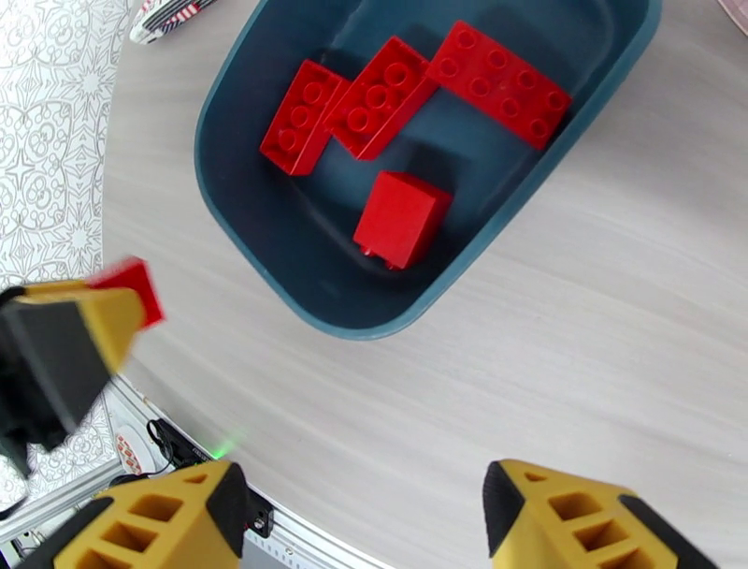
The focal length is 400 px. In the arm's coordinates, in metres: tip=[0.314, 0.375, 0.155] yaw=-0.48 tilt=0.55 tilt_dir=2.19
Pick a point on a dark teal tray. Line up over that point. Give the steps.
Dark teal tray: pixel (292, 226)
Spot straight below the gripper: (496, 326)
Gap right in the picture ≈ -0.120 m
Gap up in the picture ≈ 0.051 m
Picture right, in the arm's axes = (cos(yaw), sin(yaw)) = (cos(-0.48), sin(-0.48)) = (0.887, -0.462)
Picture up, in the arm's axes = (-sin(yaw), cos(yaw)) = (0.462, 0.887)
Move = gap right × picture right + gap up × picture up = -0.120 × (0.887, -0.462) + 0.051 × (0.462, 0.887) = (-0.083, 0.101) m
New position = tip + move = (0.314, 0.375) + (-0.083, 0.101) = (0.231, 0.476) m
Length of the move = √((-0.083)² + 0.101²) = 0.131 m
Lined up already (within 0.02 m)? 0.131 ≥ 0.02, so no
